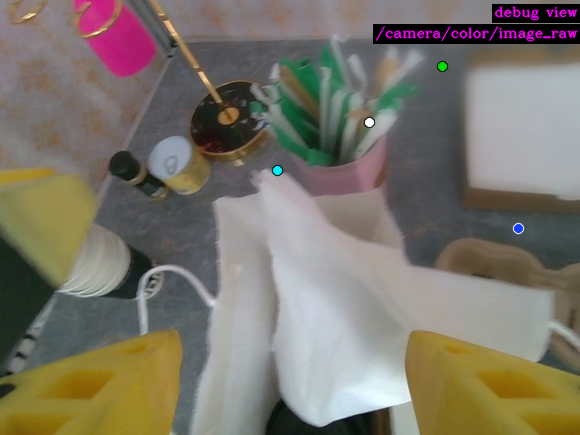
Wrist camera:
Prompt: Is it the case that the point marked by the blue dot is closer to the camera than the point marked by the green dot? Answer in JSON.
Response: {"estimate": true}

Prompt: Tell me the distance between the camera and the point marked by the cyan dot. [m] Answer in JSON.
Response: {"estimate_m": 0.563}

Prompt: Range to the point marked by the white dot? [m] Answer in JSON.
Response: {"estimate_m": 0.314}

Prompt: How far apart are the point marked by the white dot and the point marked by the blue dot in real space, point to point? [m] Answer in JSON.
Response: {"estimate_m": 0.260}

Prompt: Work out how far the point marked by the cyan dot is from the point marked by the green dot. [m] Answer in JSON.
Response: {"estimate_m": 0.307}

